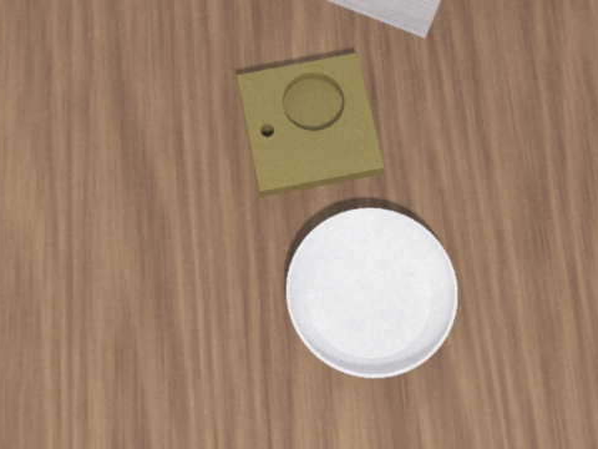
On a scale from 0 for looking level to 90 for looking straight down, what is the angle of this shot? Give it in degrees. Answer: 76 degrees
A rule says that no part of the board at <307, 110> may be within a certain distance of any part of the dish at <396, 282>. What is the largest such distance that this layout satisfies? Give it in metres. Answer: 0.02 meters
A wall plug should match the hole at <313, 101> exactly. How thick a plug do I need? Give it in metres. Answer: 0.03 meters
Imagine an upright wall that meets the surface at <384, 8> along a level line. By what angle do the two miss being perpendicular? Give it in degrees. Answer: 90 degrees
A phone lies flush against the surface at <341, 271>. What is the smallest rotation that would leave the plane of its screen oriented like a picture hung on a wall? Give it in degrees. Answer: 90 degrees
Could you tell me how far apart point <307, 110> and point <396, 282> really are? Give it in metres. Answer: 0.09 meters
